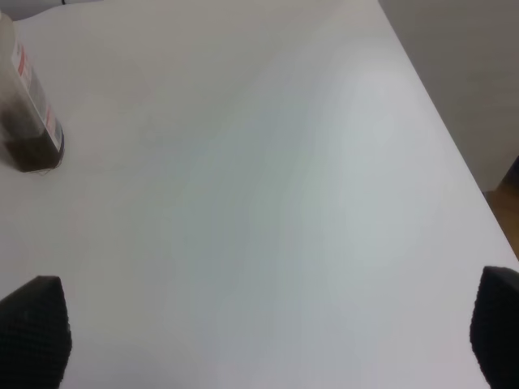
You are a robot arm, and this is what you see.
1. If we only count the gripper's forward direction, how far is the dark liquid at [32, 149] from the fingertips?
0.316 m
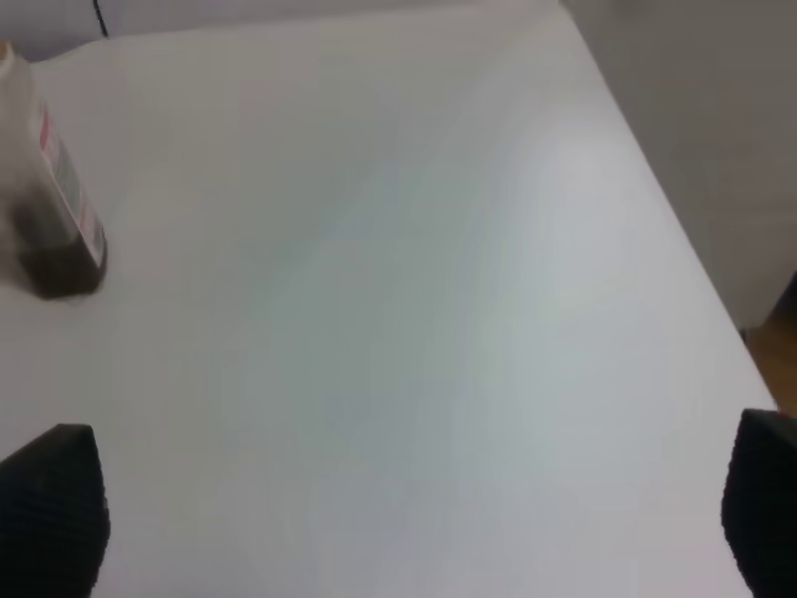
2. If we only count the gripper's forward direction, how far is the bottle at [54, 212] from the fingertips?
0.301 m
